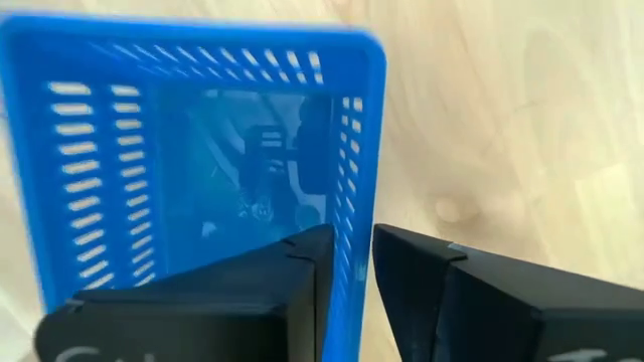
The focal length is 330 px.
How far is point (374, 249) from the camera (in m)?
0.099
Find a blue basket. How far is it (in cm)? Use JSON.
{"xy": [195, 129], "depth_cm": 16.0}
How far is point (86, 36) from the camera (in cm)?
10.0
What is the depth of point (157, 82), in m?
0.154
